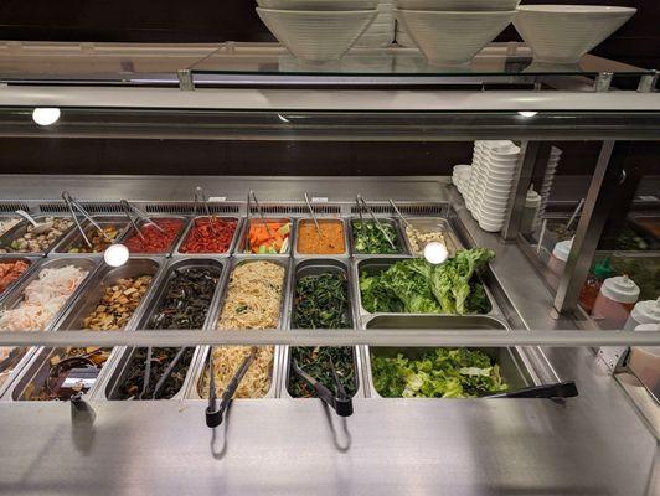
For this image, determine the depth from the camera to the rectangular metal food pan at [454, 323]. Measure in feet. Roughly 4.6 ft.
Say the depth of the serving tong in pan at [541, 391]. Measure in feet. Roughly 3.7 ft from the viewpoint.
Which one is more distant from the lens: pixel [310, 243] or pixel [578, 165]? I think pixel [578, 165].
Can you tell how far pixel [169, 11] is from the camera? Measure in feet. Estimated at 6.2 ft.
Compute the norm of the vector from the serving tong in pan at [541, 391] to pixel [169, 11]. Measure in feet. Around 5.5 ft, point to point.
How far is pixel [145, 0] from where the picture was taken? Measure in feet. Maybe 6.2 ft.
